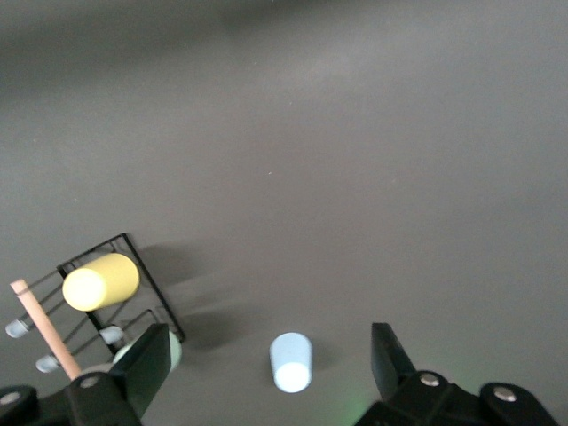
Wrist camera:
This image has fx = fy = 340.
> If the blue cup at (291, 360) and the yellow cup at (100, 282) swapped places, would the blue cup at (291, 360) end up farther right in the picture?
no
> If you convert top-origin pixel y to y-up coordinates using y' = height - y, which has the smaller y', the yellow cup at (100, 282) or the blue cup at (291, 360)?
the blue cup
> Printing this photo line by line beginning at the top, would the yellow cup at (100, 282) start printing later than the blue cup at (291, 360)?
no
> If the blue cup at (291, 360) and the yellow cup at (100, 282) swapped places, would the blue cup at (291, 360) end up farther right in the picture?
no
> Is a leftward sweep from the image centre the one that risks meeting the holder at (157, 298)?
yes
